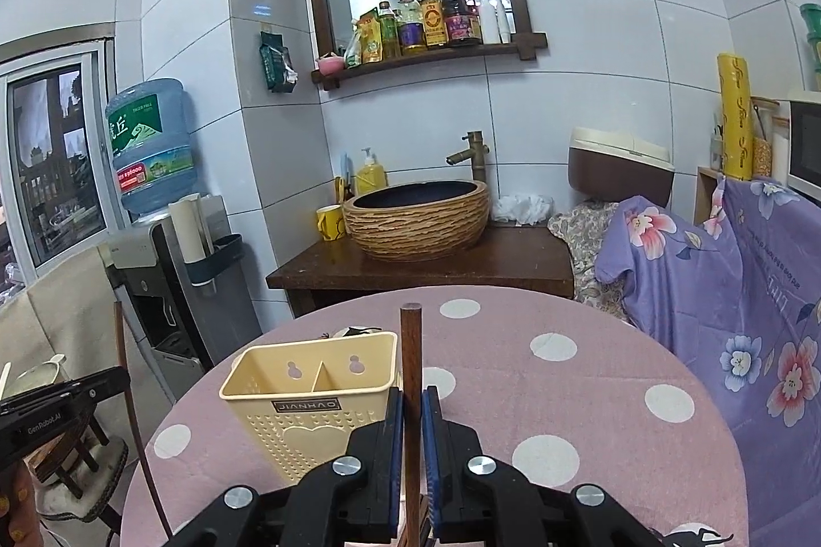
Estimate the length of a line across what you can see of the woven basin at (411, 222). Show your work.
Real size ≈ 35.1 cm
Opposite edges: (347, 228), (488, 214)
Apparent size = sqrt((488 - 347)^2 + (228 - 214)^2) = 142 px
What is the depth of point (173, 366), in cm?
96.2
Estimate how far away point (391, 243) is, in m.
0.802
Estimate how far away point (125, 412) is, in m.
0.871
